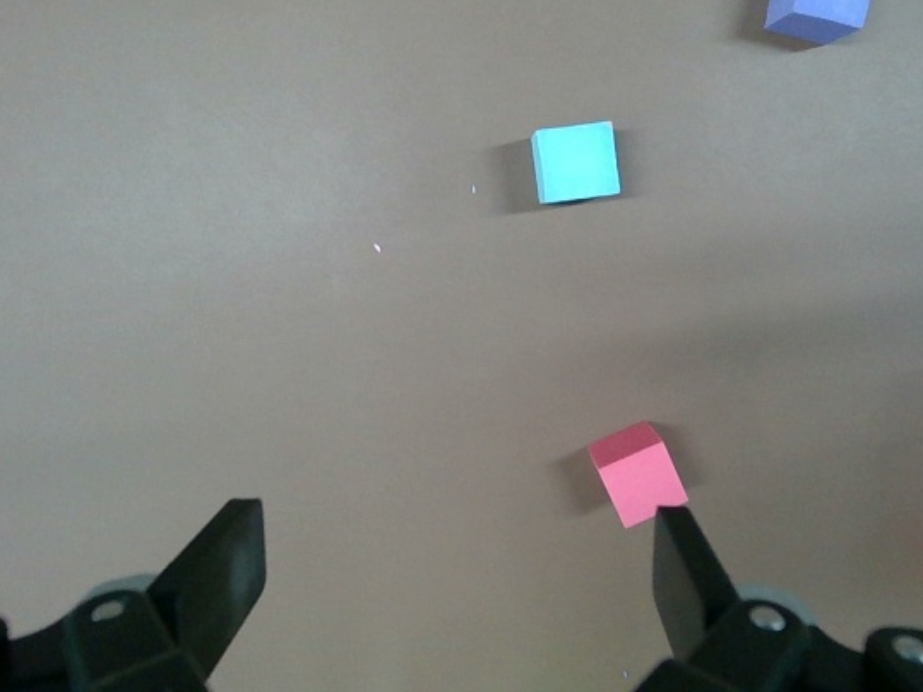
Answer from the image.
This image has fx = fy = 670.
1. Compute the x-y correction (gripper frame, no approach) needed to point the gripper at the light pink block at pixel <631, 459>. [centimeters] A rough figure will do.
The in-plane displacement from the gripper axis to the light pink block at pixel <631, 459> amounts to 12cm right and 12cm down.
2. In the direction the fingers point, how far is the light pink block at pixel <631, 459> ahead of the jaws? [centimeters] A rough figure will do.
For the fingertips to be even with the light pink block at pixel <631, 459>, the arm must advance 39cm.
